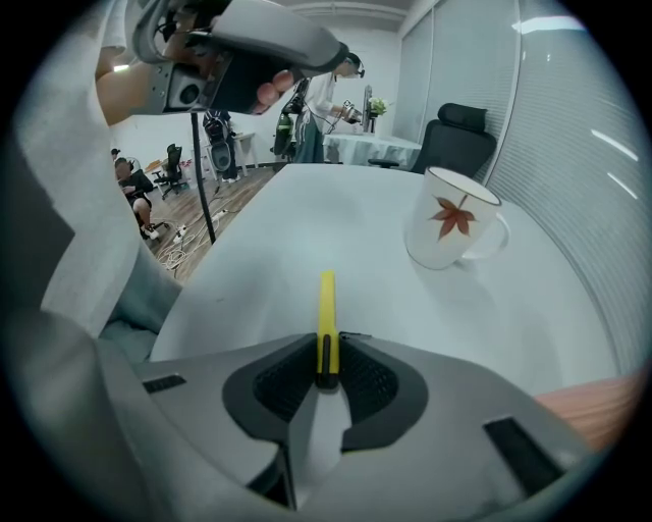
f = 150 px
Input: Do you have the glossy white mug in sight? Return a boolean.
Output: true
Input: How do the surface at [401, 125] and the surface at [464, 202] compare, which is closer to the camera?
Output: the surface at [464, 202]
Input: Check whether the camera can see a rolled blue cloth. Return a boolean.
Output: false
